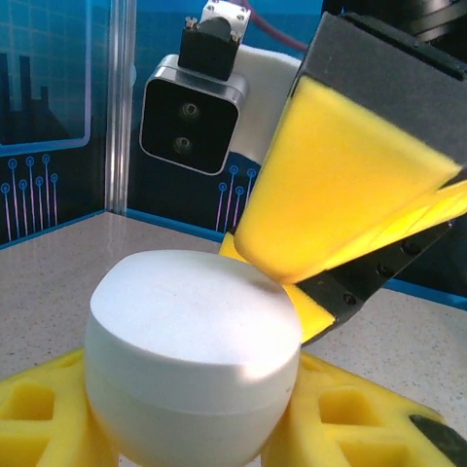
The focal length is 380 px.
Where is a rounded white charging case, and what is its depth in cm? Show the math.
Position in the image: (195, 335)
Edge pixels: (86, 358), (298, 358)
Size in the image = 298 - 86 = 212 px
True size ≈ 3.5 cm
Depth = focal length * true size / size in the image = 380 * 3.5 / 212 = 6.3 cm
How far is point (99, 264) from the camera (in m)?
0.59
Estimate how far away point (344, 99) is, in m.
0.07
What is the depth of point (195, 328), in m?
0.06
